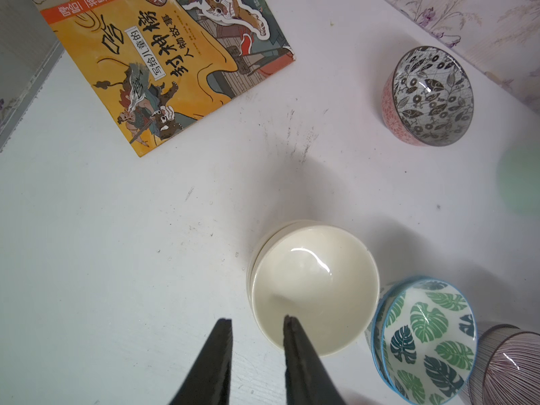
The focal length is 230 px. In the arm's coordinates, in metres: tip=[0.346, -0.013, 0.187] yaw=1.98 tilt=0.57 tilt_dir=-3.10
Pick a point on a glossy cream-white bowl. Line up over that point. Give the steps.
Glossy cream-white bowl: at (314, 284)
Where the gripper would land: (225, 255)
Error right in the image ≈ 0.091 m
Error up in the image ≈ -0.025 m
Image right, in the arm's axes = (cos(yaw), sin(yaw)) = (cos(1.98), sin(1.98)) = (-0.398, 0.917)
Image up, in the arm's axes = (-sin(yaw), cos(yaw)) = (-0.917, -0.398)
Move = error right × image right + error up × image up = 0.091 × (-0.398, 0.917) + (-0.025) × (-0.917, -0.398) = (-0.013, 0.093) m
Goal = tip + move = (0.346, -0.013) + (-0.013, 0.093) = (0.333, 0.080) m
Length of the move = √((-0.013)² + 0.093²) = 0.094 m
Already lined up (within 0.02 m)? 0.094 ≥ 0.02, so no
